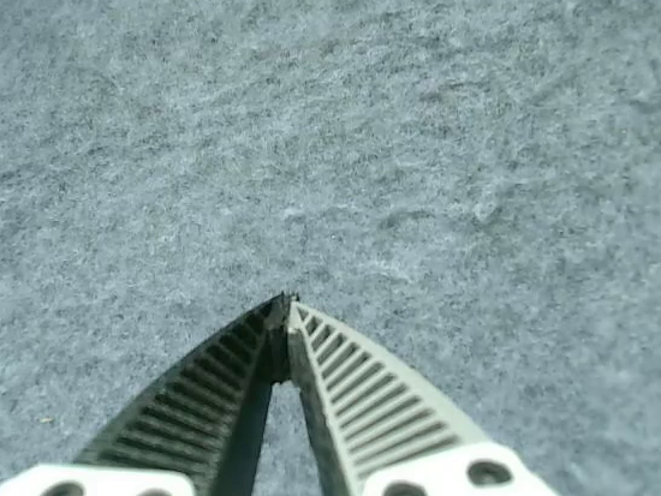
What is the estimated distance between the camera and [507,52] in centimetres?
15.8

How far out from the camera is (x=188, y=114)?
17.3 centimetres

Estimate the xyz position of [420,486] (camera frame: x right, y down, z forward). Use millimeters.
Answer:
(11, 30, 70)

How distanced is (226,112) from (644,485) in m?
0.15

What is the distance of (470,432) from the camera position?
3.22 inches

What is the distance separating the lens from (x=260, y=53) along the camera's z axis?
17.2cm

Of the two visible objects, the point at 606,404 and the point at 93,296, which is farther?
the point at 93,296

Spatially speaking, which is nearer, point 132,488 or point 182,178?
point 132,488

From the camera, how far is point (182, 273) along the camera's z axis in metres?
0.17

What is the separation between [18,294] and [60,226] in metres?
0.03

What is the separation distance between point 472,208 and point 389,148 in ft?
0.10

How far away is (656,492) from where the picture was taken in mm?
137

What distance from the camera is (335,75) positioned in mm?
166

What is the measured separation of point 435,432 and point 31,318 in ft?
0.47

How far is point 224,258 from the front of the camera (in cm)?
16.5

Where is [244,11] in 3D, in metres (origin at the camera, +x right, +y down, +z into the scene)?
(-0.028, -0.077, 0.175)

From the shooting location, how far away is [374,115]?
0.16m

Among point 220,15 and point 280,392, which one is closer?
point 280,392

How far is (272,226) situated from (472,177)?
0.06 meters

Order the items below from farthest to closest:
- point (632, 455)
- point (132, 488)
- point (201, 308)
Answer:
point (201, 308) > point (632, 455) > point (132, 488)

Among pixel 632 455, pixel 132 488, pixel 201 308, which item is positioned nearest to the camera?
pixel 132 488

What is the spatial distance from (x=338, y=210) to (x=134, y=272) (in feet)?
0.22

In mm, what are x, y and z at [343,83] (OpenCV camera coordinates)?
(4, -51, 166)
